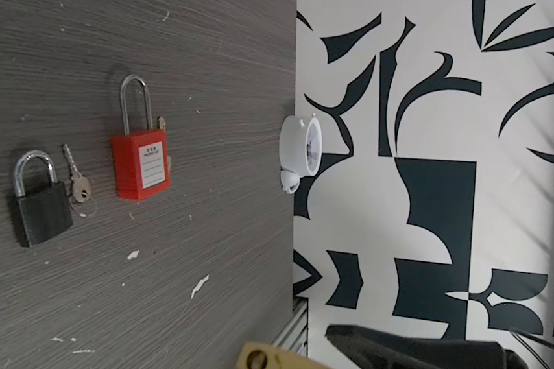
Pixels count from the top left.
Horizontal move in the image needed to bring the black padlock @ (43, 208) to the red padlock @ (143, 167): right.
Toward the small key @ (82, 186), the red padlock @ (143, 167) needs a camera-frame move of 3 cm left, 1 cm down and 3 cm back.
